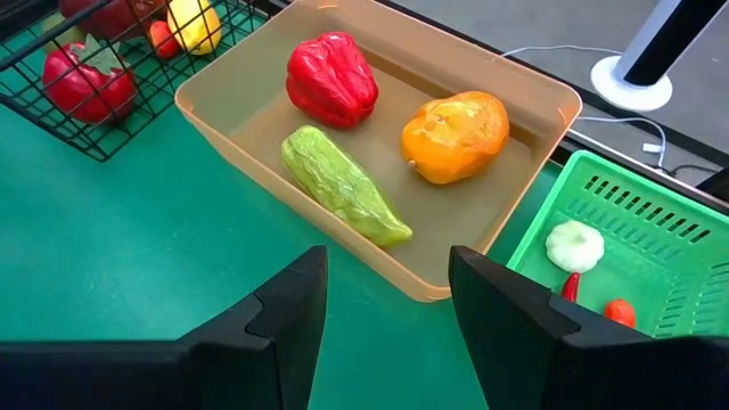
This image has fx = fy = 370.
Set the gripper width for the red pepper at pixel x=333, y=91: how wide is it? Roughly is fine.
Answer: about 3 inches
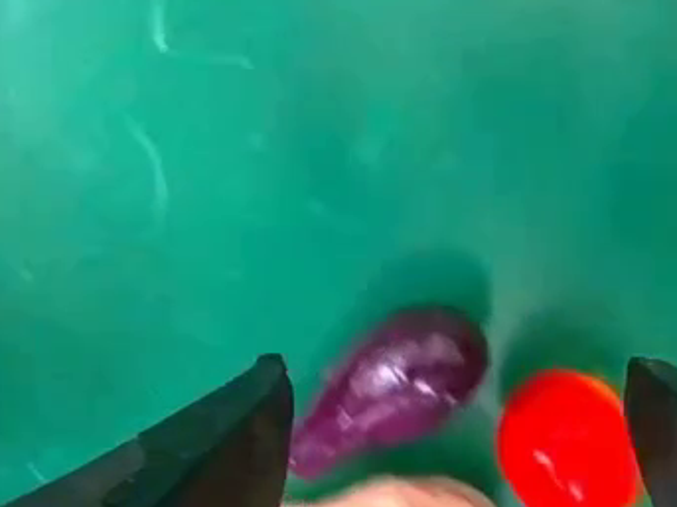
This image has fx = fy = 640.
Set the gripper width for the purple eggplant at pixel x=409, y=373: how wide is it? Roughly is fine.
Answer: about 1 inch
